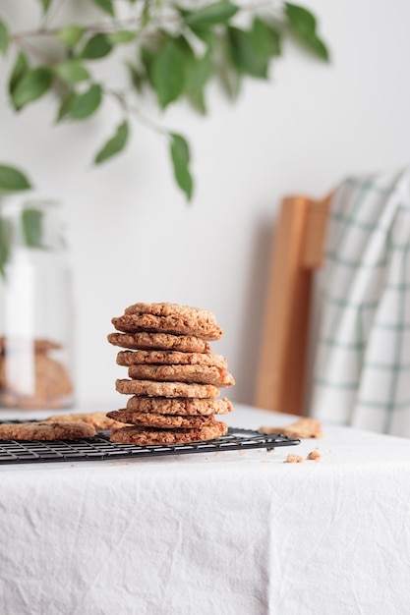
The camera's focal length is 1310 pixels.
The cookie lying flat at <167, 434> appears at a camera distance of 78 cm.
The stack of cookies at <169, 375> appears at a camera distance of 78 cm.
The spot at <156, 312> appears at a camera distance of 79 cm.
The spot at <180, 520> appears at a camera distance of 72 cm.
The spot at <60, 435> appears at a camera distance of 83 cm.
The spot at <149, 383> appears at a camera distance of 78 cm.
